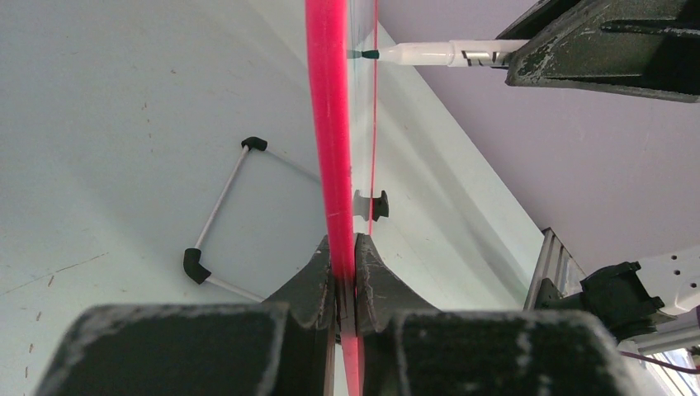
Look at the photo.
1. Estimate depth: the spot at pixel (444, 131). Round it.
28 in.
2. How far does the camera sit from the spot at pixel (527, 273)? Round it.
24 in.
3. Which is nearer in depth, the spot at pixel (288, 148) or the spot at pixel (567, 211)?
The spot at pixel (288, 148).
4. Of the spot at pixel (143, 96) and the spot at pixel (569, 75), which sits deeper in the scene?
The spot at pixel (143, 96).
5. The spot at pixel (527, 273) and the spot at pixel (143, 96): distance? Round it.
24 in.
6. Kindly provide the distance between the spot at pixel (567, 211) and the spot at pixel (288, 148). Round it.
25 in.
